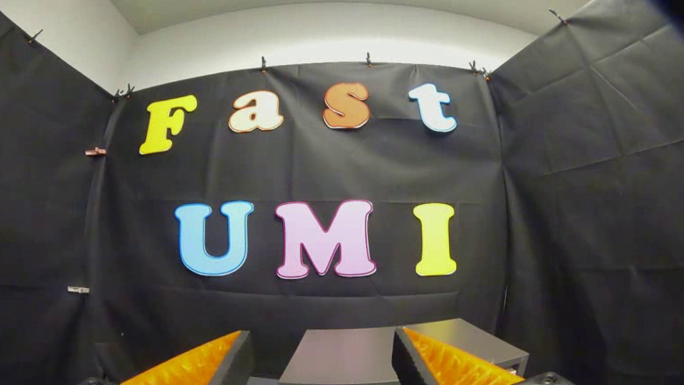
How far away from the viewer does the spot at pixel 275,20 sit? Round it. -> 53 in
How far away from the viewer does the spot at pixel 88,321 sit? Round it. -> 29 in
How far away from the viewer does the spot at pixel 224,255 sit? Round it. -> 34 in
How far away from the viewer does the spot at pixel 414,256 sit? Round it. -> 34 in
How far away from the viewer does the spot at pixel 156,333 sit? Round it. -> 30 in
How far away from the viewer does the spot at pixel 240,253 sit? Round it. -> 34 in
